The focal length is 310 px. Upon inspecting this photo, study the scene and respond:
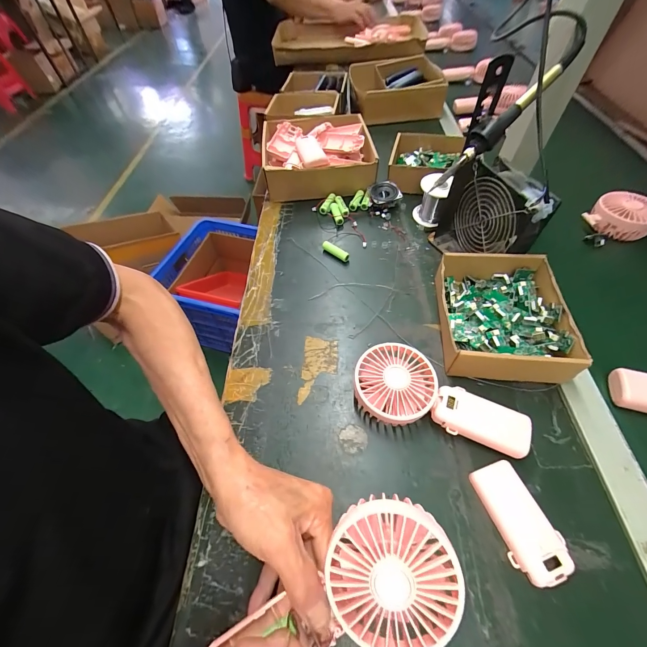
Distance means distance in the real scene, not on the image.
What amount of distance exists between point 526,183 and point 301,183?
35.2cm

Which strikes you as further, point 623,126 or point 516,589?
point 623,126

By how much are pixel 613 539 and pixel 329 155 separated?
0.64m

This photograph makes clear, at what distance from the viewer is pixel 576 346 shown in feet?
1.10

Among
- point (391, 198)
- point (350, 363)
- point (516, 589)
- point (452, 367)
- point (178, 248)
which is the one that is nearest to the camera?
point (516, 589)

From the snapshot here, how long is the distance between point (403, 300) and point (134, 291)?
0.34 m

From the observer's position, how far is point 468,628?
25.0 centimetres

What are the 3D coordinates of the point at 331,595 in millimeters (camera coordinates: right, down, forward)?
(6, 182, 205)

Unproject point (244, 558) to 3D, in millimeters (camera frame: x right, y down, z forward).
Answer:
(-73, 218, 284)

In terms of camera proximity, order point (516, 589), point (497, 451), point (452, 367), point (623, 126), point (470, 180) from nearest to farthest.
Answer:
point (516, 589)
point (497, 451)
point (452, 367)
point (470, 180)
point (623, 126)

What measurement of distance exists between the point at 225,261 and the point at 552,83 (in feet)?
3.70

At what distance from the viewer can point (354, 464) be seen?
1.066 ft

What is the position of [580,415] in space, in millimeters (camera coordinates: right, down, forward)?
(285, 102, 339)

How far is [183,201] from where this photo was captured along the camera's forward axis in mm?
1392

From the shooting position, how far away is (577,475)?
0.31 meters

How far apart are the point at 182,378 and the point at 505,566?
33.3 centimetres

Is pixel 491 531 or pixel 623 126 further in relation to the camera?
pixel 623 126

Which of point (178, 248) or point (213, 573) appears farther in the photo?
point (178, 248)

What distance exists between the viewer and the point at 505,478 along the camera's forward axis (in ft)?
0.98

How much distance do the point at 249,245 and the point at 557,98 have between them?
3.211 feet

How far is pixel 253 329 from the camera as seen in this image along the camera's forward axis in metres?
0.43

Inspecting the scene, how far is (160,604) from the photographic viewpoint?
12.63 inches

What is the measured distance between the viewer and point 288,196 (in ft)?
1.91
